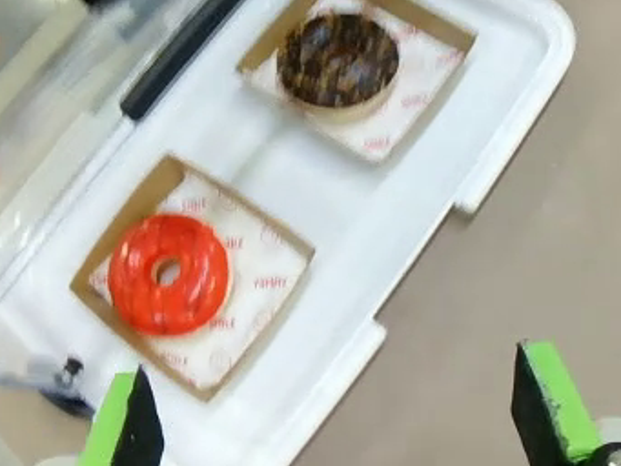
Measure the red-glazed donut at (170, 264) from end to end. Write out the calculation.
True span ≈ 8.5 cm
Endpoints: (168, 213), (168, 334)
Apparent span = 334 - 213 = 121 px
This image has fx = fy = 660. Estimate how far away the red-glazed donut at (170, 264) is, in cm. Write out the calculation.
Distance from the camera = focal length · true span / apparent span = 660 · 8.5 / 121 = 46.4 cm
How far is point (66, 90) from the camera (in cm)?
35.3
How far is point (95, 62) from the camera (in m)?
0.352
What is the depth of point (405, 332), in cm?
44.1
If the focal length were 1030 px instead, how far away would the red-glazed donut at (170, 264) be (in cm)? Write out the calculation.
Distance from the camera = focal length · true span / apparent span = 1030 · 8.5 / 121 = 72.4 cm
